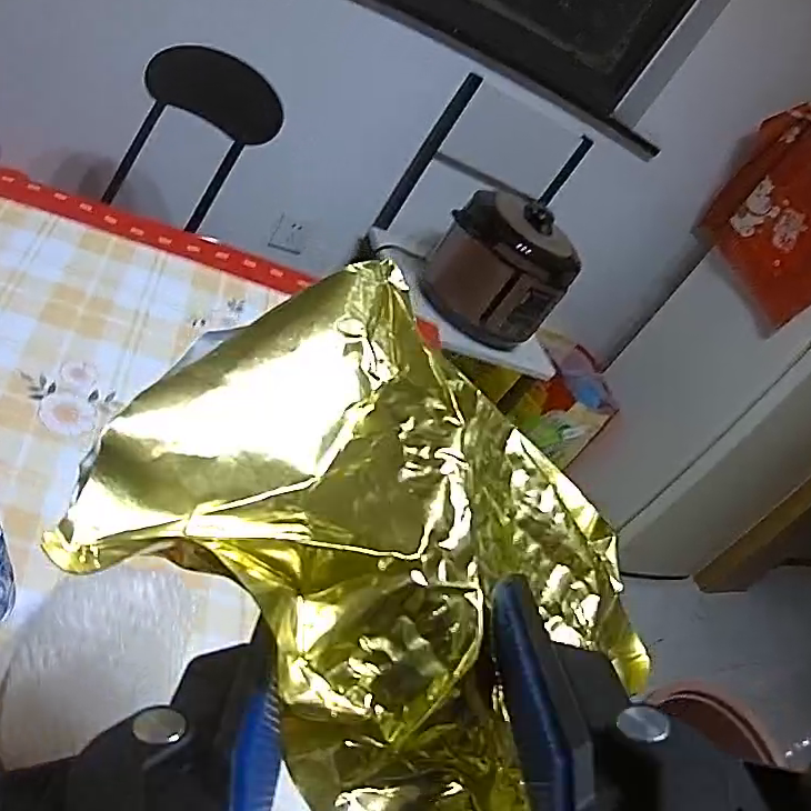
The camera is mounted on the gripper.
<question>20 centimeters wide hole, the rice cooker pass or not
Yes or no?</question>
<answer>no</answer>
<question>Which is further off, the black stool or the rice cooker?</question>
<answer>the rice cooker</answer>
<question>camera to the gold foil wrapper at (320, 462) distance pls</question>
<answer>11.7 centimeters</answer>
